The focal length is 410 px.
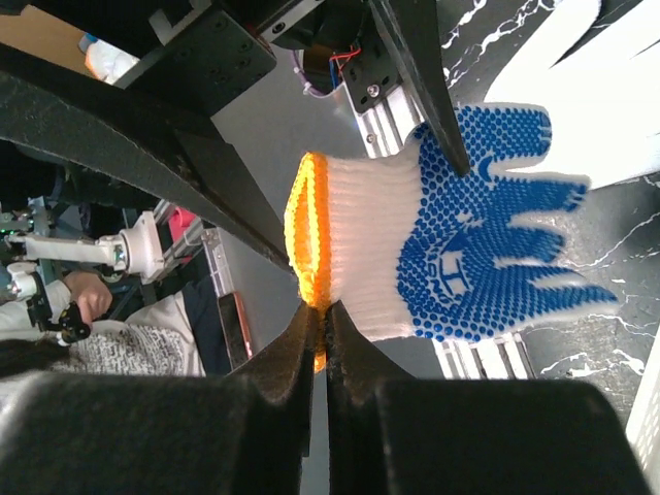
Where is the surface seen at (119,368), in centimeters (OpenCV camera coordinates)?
(-47.1, 26.0, 89.3)

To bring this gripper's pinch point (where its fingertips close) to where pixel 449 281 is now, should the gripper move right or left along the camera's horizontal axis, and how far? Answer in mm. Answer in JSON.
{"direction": "right", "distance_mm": 49}

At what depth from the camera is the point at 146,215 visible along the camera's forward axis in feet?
3.312

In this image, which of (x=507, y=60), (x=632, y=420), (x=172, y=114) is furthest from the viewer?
(x=507, y=60)

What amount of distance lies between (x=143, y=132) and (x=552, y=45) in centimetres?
32.0

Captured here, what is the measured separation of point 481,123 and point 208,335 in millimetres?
875

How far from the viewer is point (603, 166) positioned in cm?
29.3

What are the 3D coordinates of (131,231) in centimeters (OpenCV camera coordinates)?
(-49.4, -5.1, 99.8)

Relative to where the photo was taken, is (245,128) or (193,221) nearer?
(245,128)

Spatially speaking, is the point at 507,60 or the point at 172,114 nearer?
the point at 172,114

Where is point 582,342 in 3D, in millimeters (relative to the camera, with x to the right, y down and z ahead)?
(203, 73, 323)

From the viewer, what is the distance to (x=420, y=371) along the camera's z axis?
0.452 meters

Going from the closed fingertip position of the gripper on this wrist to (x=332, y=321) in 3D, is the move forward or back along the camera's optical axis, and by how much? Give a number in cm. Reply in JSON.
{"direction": "back", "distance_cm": 3.5}

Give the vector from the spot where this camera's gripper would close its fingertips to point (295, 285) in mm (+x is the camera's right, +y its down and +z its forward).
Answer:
(-51, 31, 467)

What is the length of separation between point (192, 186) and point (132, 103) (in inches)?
1.18

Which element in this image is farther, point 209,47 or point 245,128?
point 245,128

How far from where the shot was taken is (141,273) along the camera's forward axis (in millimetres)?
1024

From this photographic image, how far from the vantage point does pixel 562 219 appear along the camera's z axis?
32.3cm

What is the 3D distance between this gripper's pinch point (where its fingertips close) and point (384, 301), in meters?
0.022

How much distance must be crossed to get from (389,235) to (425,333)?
0.130 feet

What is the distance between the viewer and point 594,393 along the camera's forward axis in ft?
0.109

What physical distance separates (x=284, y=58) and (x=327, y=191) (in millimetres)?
506

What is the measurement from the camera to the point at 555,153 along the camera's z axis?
317 mm

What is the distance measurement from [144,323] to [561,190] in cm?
109.7

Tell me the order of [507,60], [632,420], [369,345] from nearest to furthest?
1. [369,345]
2. [632,420]
3. [507,60]

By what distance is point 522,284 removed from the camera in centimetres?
16.2

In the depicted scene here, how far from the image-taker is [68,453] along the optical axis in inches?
1.15
